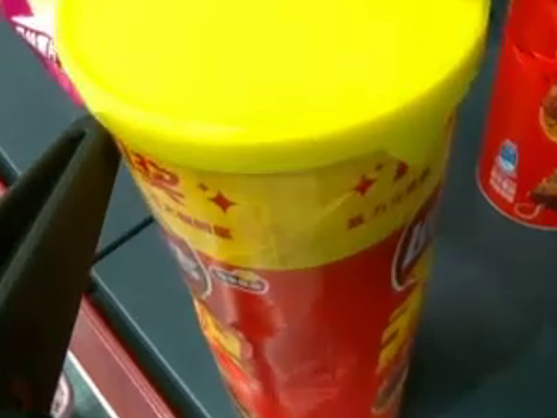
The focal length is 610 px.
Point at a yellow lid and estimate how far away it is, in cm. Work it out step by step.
Location: (276, 6)
Opposite edges: (58, 26), (485, 26)
Size in pixels = 485 - 58 = 427 px
True size ~ 6.4 cm
Distance = focal length * true size / size in pixels = 610 * 6.4 / 427 = 9.1 cm
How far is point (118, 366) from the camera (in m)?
0.29
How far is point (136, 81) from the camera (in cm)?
8.4
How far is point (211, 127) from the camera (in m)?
0.08
